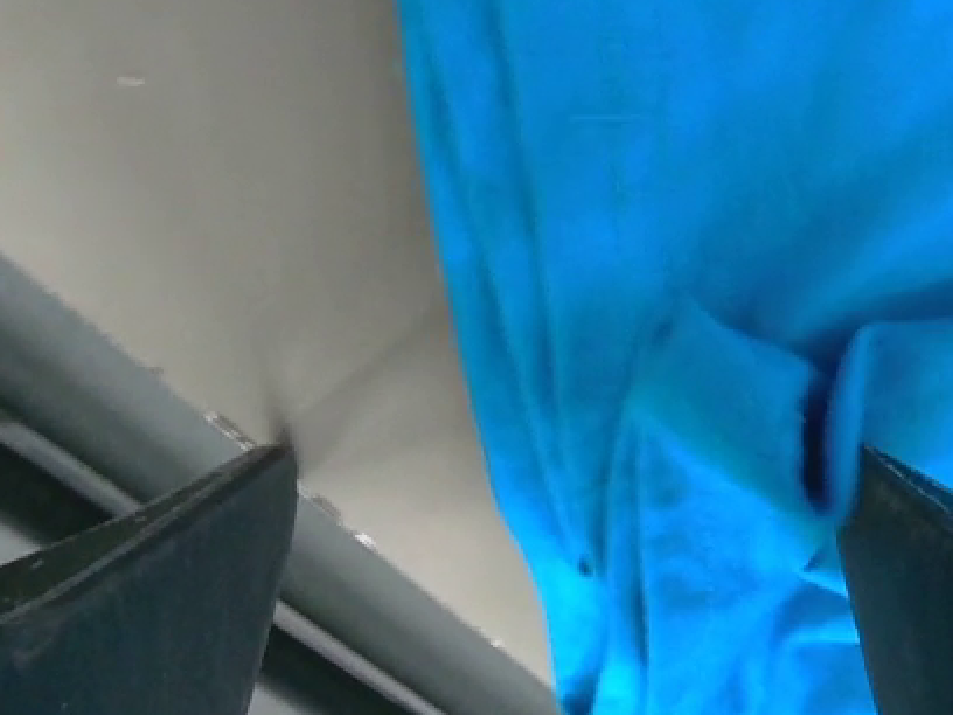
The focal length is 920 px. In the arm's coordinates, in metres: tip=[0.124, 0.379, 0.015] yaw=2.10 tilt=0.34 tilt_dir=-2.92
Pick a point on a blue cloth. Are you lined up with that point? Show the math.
Blue cloth: at (877, 106)
Going straight down, the gripper lands at: (561, 461)
Offset right in the image ≈ 0.043 m
Offset up in the image ≈ 0.057 m
Image right, in the arm's axes = (cos(yaw), sin(yaw)) = (cos(2.10), sin(2.10)) = (-0.505, 0.863)
Image up, in the arm's axes = (-sin(yaw), cos(yaw)) = (-0.863, -0.505)
Move = offset right × image right + offset up × image up = 0.043 × (-0.505, 0.863) + 0.057 × (-0.863, -0.505) = (-0.071, 0.008) m
Target = tip + move = (0.124, 0.379) + (-0.071, 0.008) = (0.053, 0.387) m
Distance to move = √((-0.071)² + 0.008²) = 0.071 m
Lined up (within 0.02 m)? 0.071 ≥ 0.02, so no
